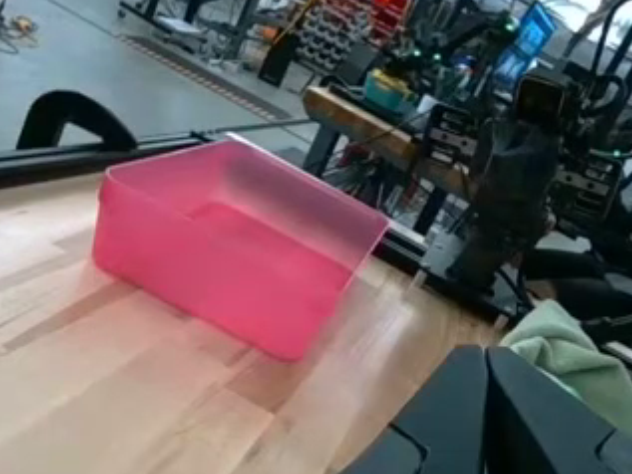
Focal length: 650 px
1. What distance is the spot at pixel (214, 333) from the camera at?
Approximately 47.2 centimeters
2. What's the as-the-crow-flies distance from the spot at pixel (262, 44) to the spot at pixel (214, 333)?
Approximately 525.5 centimeters
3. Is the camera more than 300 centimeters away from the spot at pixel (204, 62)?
Yes
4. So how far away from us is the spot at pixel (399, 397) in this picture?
Approximately 49.3 centimeters
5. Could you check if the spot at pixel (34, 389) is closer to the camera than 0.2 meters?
No
